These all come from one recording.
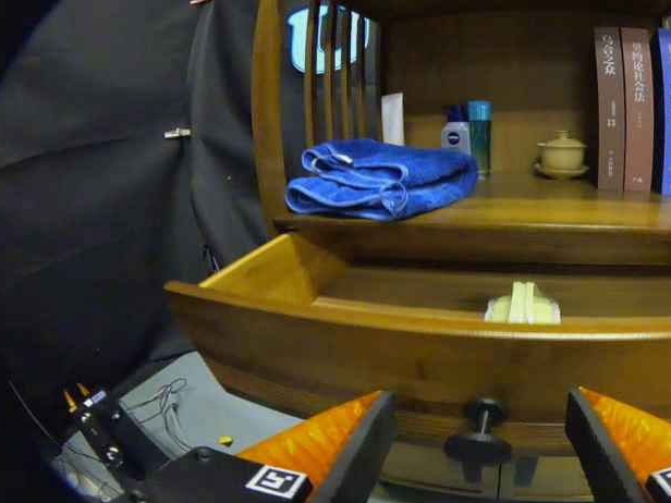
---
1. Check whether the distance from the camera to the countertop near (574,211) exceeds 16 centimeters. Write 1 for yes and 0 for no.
1
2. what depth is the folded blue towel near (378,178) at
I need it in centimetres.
About 36.8 centimeters.
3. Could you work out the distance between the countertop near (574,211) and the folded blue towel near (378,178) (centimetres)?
About 20.5 centimeters.
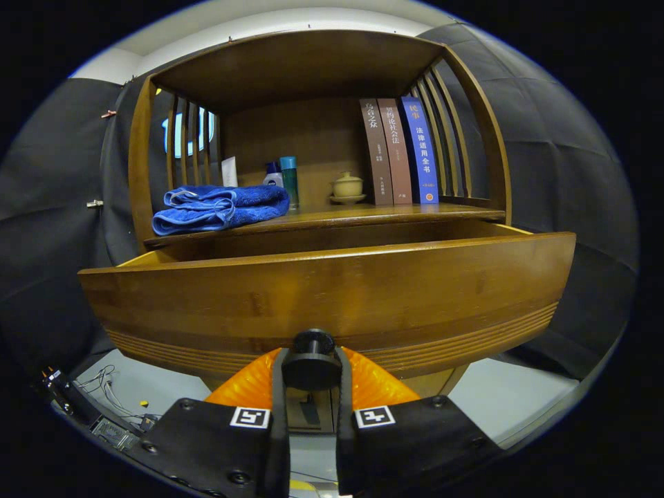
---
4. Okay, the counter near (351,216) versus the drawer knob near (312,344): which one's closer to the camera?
The drawer knob.
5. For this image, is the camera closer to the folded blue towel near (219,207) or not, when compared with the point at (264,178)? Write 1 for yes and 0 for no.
1
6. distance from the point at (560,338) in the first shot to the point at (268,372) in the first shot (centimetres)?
About 20.0 centimeters.
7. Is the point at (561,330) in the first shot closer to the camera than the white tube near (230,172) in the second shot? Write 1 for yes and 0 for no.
1
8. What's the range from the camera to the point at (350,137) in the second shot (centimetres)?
About 53.1 centimeters.
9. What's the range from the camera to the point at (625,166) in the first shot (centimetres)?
About 33.1 centimeters.
